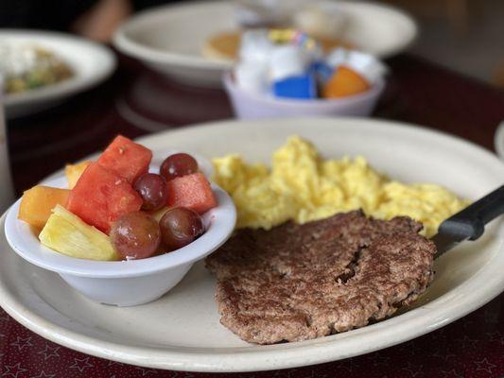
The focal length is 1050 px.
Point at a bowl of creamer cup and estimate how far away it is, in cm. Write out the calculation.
Pixel: (298, 107)
Edges: (230, 99), (375, 103)
Apparent span = √((375 - 230)² + (103 - 99)²) = 145 px
True span ≈ 10.7 cm
Depth = focal length · true span / apparent span = 1050 · 10.7 / 145 = 77.5 cm
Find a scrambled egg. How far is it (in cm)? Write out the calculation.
Pixel: (324, 189)
Edges: (215, 180), (466, 204)
Apparent span = √((466 - 215)² + (204 - 180)²) = 252 px
True span ≈ 15.5 cm
Depth = focal length · true span / apparent span = 1050 · 15.5 / 252 = 64.6 cm
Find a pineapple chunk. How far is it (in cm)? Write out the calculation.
Pixel: (76, 237)
Edges: (45, 224), (118, 257)
Apparent span = √((118 - 45)² + (257 - 224)²) = 80 px
True span ≈ 4.0 cm
Depth = focal length · true span / apparent span = 1050 · 4.0 / 80 = 52.5 cm
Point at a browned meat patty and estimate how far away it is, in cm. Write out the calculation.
Pixel: (320, 276)
Edges: (216, 295), (433, 255)
Apparent span = √((433 - 216)² + (295 - 255)²) = 221 px
True span ≈ 11.5 cm
Depth = focal length · true span / apparent span = 1050 · 11.5 / 221 = 54.6 cm
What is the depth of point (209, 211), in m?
0.564
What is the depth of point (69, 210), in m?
0.539
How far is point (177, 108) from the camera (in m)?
0.853
